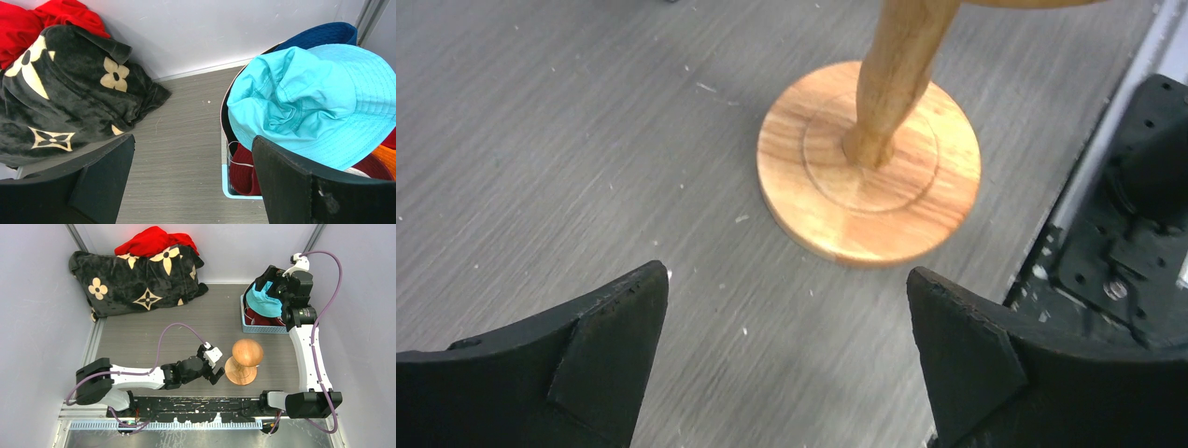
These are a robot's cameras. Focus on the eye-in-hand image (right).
I'm aiming for the bare wooden hat stand @ (868, 164): left or right from here? Answer in a sentence.
Relative to my fingers, the bare wooden hat stand @ (868, 164) is on my right.
What is the remaining forward travel for the fingers to reach the bare wooden hat stand @ (868, 164)? Round it. Answer in a sentence.
Looking down the gripper's axis, the fingertips are behind the bare wooden hat stand @ (868, 164) by 5 in.
